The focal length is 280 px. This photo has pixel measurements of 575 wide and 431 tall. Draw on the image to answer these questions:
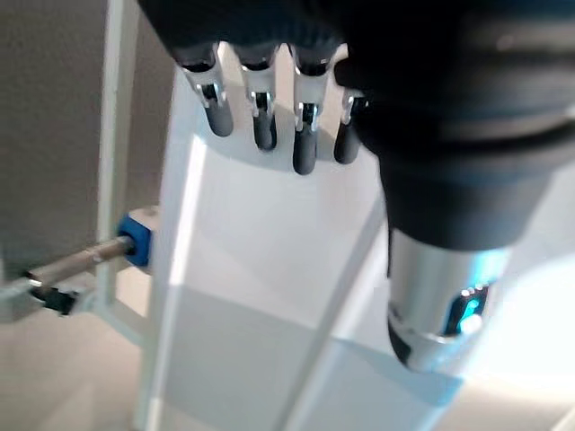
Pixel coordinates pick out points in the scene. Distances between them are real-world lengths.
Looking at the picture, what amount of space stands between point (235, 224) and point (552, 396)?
0.186 m

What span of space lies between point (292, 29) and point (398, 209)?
0.154 ft

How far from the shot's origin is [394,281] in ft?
0.238

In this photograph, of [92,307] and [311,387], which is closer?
[311,387]

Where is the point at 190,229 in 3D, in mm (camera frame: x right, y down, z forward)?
(-69, -2, 186)

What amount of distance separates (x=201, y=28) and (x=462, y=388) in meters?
0.187

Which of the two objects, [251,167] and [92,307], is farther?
[92,307]

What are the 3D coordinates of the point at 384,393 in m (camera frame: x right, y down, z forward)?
(0.049, 0.088, 0.154)

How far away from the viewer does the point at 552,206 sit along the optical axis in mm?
119

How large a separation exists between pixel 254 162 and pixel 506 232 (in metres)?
0.127

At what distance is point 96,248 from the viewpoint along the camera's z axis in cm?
25.1

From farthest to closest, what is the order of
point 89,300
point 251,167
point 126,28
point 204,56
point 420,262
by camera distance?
1. point 89,300
2. point 126,28
3. point 251,167
4. point 204,56
5. point 420,262

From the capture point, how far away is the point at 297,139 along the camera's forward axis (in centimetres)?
14.3

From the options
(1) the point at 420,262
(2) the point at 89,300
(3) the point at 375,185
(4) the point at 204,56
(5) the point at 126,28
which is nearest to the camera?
(1) the point at 420,262

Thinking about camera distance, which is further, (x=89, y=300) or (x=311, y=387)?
(x=89, y=300)

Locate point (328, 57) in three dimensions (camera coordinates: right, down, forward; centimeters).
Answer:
(1.3, -6.7, 10.9)

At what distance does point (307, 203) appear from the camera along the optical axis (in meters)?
0.149

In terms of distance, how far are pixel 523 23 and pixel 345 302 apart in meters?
0.130

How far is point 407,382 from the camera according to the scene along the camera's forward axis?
0.148 metres

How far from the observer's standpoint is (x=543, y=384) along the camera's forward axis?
0.138 m

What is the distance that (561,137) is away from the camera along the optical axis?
0.046m

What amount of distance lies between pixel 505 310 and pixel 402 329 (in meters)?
0.094

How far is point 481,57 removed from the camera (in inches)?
1.59
